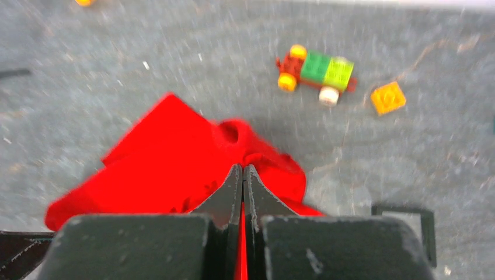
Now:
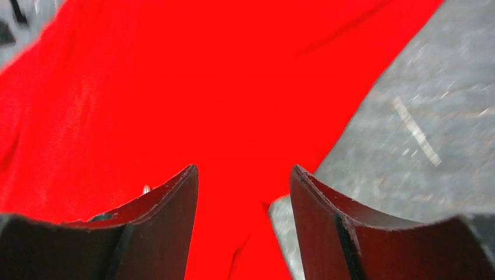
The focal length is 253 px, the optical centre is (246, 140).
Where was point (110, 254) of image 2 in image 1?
on the gripper
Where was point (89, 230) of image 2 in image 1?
on the gripper
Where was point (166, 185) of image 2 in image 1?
on the gripper
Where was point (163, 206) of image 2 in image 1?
on the gripper
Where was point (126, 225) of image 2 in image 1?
on the gripper
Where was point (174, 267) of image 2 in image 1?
on the gripper
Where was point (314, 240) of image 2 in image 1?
on the gripper
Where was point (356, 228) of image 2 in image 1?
on the gripper
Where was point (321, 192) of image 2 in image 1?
on the gripper
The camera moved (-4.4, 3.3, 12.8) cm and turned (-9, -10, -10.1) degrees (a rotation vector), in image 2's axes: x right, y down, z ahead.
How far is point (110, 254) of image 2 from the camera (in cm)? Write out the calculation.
Match in image 1: it moves with the camera, so can't triangulate
Estimated depth ≈ 5.3 cm
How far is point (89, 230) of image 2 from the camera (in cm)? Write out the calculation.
Match in image 1: it moves with the camera, so can't triangulate
Estimated depth ≈ 4.5 cm
